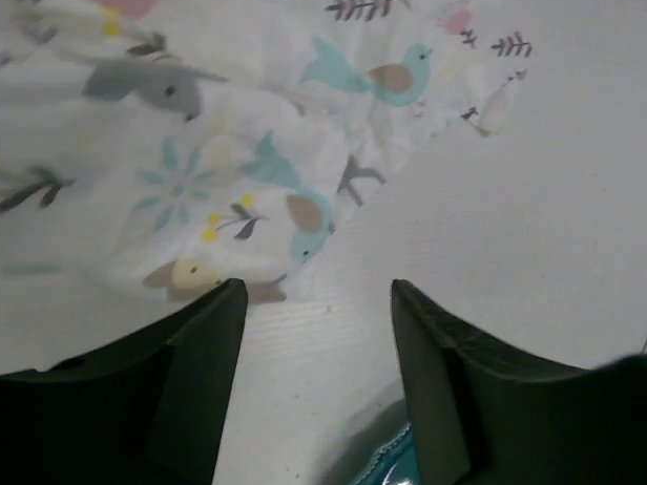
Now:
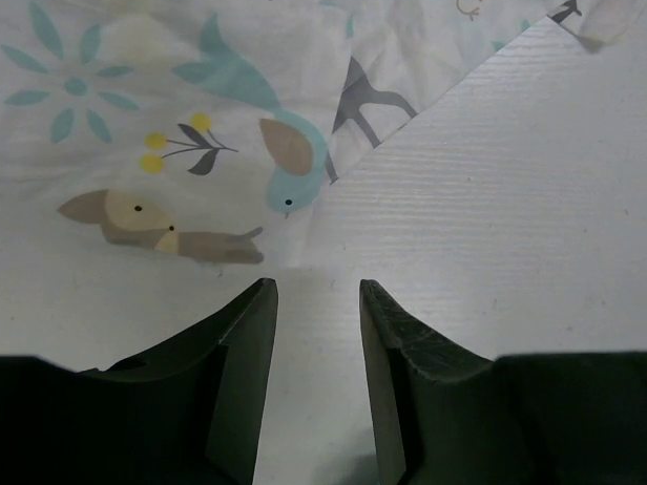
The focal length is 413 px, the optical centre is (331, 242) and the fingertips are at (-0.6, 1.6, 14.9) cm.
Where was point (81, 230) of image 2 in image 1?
[153, 294]
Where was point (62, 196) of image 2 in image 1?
[146, 271]
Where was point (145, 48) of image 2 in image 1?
[223, 156]
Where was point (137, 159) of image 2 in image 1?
[200, 233]
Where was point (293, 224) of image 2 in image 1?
[306, 268]
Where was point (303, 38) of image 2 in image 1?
[320, 139]
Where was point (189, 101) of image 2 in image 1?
[241, 188]
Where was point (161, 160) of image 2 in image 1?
[215, 231]
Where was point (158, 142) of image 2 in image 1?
[215, 219]
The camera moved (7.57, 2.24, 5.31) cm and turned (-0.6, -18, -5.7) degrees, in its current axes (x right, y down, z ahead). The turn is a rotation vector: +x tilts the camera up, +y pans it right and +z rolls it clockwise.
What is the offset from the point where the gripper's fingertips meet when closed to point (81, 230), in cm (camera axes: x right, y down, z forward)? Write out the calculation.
Same point in image 1: (153, 294)
Lens distortion: small
With the camera's turn undone = (153, 294) rotated by (0.6, 18, 5.7) degrees = (289, 275)
Shift in x = 289 - 81 = 208 px
Pixels from centre = 289 - 331 = -42 px
Depth = (focal length * move right - pixels from centre * move ahead) / shift = (413 * 7.57 - (-42) * 5.31) / 208 = (3126.41 - (-223.02)) / 208 = 3349.43 / 208 = 16.1 cm
Right of the camera ≈ -9.9 cm
Down from the camera ≈ -0.5 cm
From the fingertips = (right, down, depth) - fingertips = (-9.9, -0.5, 16.1) - (-0.6, 1.6, 14.9) = (-9.3, -2.1, 1.2) cm
Between the fingers? no
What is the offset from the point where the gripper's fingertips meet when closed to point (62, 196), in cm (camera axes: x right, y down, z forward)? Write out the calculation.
Same point in image 1: (146, 271)
Lens distortion: small
With the camera's turn undone = (146, 271) rotated by (0.6, 18, 5.7) degrees = (285, 254)
Shift in x = 285 - 62 = 223 px
Pixels from centre = 285 - 331 = -46 px
Depth = (focal length * move right - pixels from centre * move ahead) / shift = (413 * 7.57 - (-46) * 5.31) / 223 = (3126.41 - (-244.26)) / 223 = 3370.67 / 223 = 15.1 cm
Right of the camera ≈ -10.0 cm
Down from the camera ≈ -1.7 cm
From the fingertips = (right, down, depth) - fingertips = (-10.0, -1.7, 15.1) - (-0.6, 1.6, 14.9) = (-9.4, -3.3, 0.2) cm
Between the fingers? no
